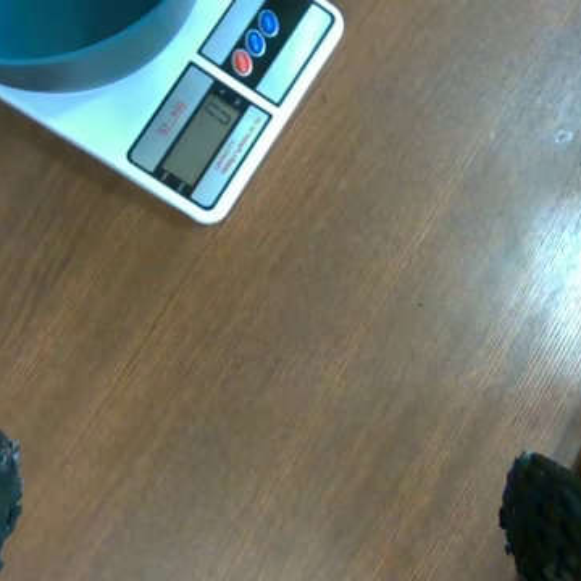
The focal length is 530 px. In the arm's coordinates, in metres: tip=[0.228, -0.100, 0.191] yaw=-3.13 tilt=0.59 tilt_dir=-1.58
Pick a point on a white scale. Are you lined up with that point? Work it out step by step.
White scale: pixel (184, 121)
Going straight down, the gripper lands at: (263, 399)
Offset right in the picture ≈ -0.046 m
Offset up in the picture ≈ 0.155 m
Picture right, in the arm's axes = (cos(yaw), sin(yaw)) = (cos(-3.13), sin(-3.13)) = (-1.000, -0.012)
Picture up, in the arm's axes = (-sin(yaw), cos(yaw)) = (0.012, -1.000)
Move = offset right × picture right + offset up × picture up = -0.046 × (-1.000, -0.012) + 0.155 × (0.012, -1.000) = (0.048, -0.154) m
Target = tip + move = (0.228, -0.100) + (0.048, -0.154) = (0.276, -0.254) m
Length of the move = √(0.048² + (-0.154)²) = 0.161 m
Lined up (within 0.02 m)? 0.161 ≥ 0.02, so no
